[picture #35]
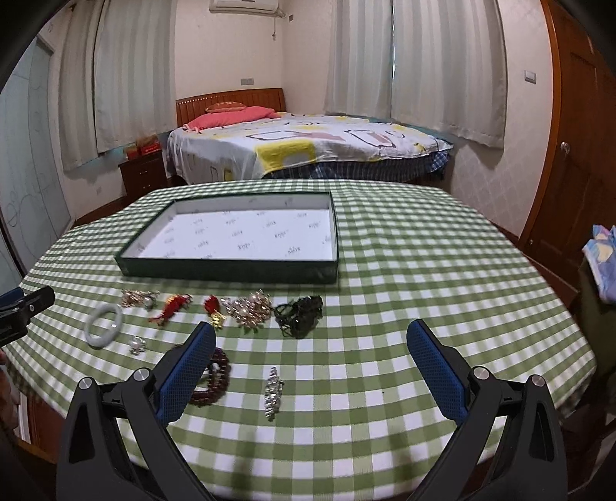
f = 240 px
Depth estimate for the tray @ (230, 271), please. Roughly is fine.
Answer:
~27 cm
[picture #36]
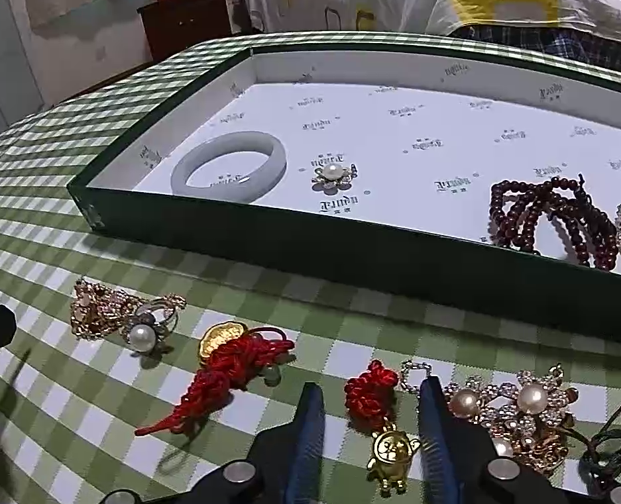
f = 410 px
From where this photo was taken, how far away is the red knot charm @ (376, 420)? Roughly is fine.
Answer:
~12 cm
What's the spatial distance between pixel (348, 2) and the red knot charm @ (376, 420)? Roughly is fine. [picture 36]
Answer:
~83 cm
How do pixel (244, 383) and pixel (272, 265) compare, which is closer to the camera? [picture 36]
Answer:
pixel (244, 383)
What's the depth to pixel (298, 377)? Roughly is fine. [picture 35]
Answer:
~19 cm
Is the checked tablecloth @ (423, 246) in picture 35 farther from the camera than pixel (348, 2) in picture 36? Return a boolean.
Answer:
false
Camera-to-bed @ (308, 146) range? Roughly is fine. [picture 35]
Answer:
~74 cm
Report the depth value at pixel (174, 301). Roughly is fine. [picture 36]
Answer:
~17 cm
